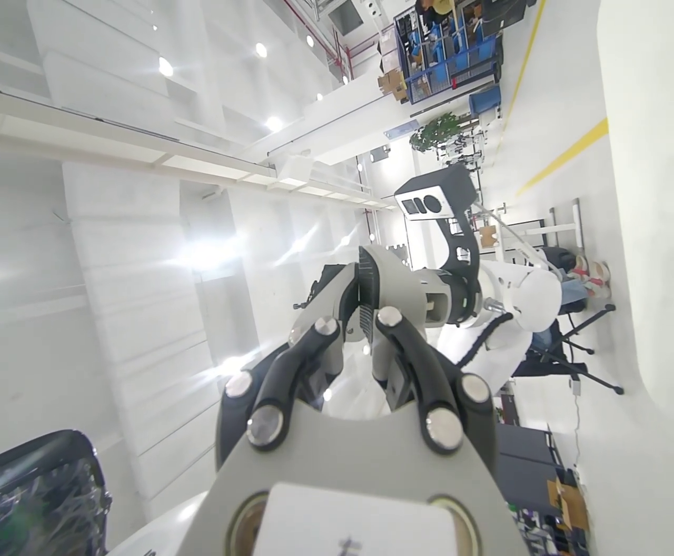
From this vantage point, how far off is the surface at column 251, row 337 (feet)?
It's roughly 12.7 ft from the lens.
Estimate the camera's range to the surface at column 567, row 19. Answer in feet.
It's 6.0 ft away.
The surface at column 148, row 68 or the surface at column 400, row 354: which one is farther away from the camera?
My answer is the surface at column 148, row 68.
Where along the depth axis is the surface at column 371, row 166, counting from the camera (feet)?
23.8 ft.
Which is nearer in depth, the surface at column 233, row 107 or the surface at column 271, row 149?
That would be the surface at column 233, row 107.
